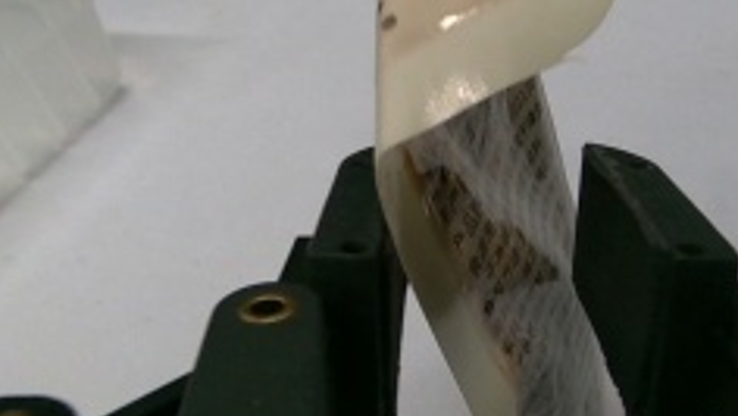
For this image, determine the depth of the spot at (60, 89). (in meters) Answer in a sentence.
Answer: Its depth is about 0.337 meters.
Tell me the distance from the viewpoint to the spot at (370, 29). (in meters) Answer in a sentence.
Answer: That's 0.359 meters.
So how far away from us is the spot at (145, 167) in this picture? (in meters) Tell me briefly.
Answer: About 0.316 meters from the camera.
Along the viewing direction, how far away is the spot at (730, 7)? (in meters) Tell me briefly.
Answer: About 0.292 meters from the camera.
Depth reading at the spot at (204, 157)? (in meters) Tell me briefly.
Answer: Depth: 0.310 meters.
Work out which of the spot at (254, 73) and the spot at (717, 289) is closer to the camera. Answer in a sentence.
Answer: The spot at (717, 289) sits closer.
What distance separates the spot at (730, 7) from the spot at (717, 289)? (in meters) Tell me briefly.
Answer: 0.273 meters or so.
